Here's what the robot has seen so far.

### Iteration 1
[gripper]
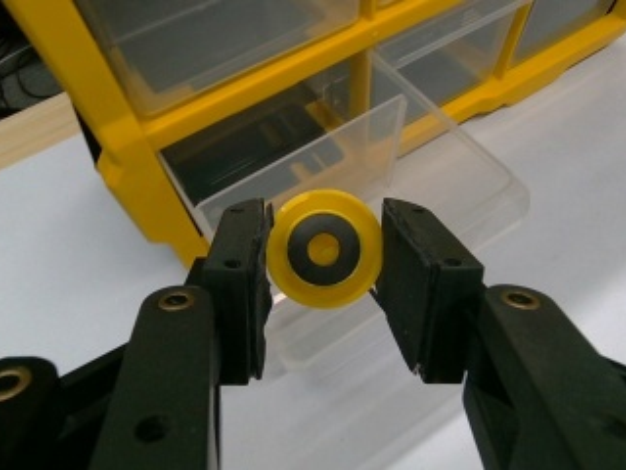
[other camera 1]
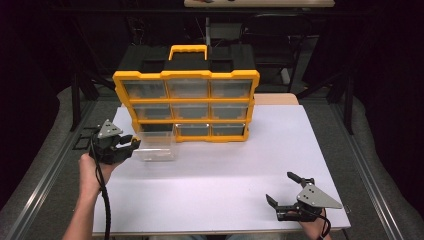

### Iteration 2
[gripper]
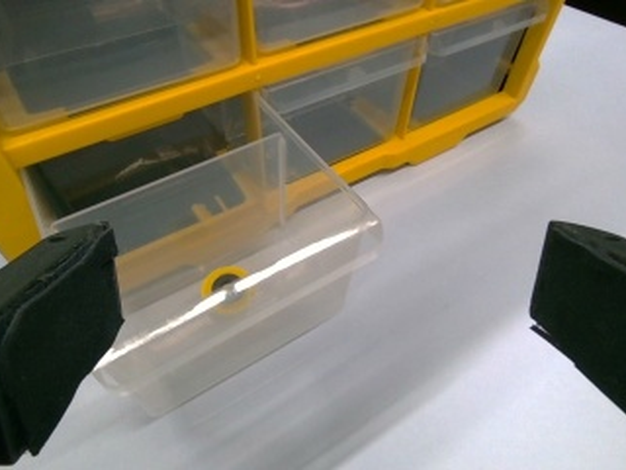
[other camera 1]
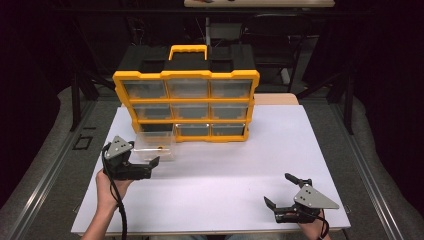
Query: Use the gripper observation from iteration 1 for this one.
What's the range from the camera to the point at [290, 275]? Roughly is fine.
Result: Around 9 centimetres.
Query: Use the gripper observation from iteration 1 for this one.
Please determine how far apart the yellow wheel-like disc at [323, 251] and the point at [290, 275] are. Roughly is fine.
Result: Around 1 centimetre.
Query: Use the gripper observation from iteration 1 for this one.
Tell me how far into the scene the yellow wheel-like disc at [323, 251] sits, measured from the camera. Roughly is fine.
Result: Around 9 centimetres.
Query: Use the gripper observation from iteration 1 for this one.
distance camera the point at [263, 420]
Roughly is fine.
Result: Around 22 centimetres.
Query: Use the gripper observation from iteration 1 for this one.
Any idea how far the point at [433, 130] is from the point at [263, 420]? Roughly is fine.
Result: Around 17 centimetres.
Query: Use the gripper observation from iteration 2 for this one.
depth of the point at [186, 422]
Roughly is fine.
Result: Around 21 centimetres.
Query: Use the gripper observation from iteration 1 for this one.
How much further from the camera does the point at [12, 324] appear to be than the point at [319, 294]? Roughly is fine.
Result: Around 17 centimetres.
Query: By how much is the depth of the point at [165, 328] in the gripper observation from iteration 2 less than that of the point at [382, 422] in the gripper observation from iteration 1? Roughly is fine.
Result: 8 centimetres.
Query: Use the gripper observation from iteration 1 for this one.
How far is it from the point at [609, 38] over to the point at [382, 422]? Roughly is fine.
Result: Around 34 centimetres.
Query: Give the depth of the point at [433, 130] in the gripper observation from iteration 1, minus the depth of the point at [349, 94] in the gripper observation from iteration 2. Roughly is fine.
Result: -7 centimetres.
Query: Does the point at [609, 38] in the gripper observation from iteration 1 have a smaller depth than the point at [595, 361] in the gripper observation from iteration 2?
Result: No.
